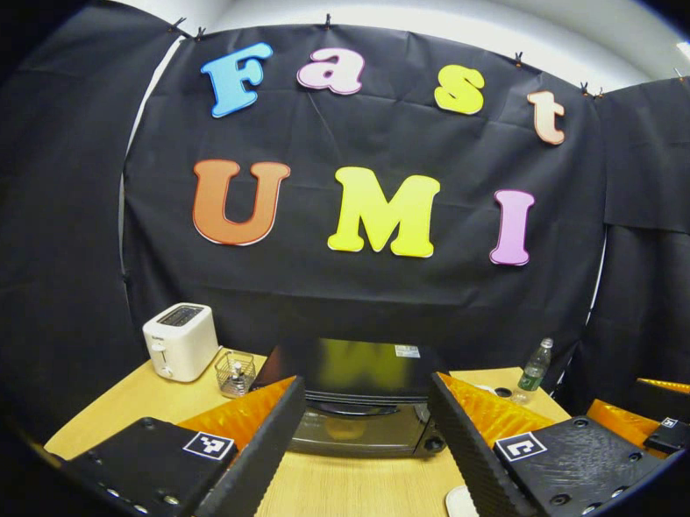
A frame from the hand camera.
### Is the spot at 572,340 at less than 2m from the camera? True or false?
true

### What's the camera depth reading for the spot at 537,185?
0.749m

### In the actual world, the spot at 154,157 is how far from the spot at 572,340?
1.646m

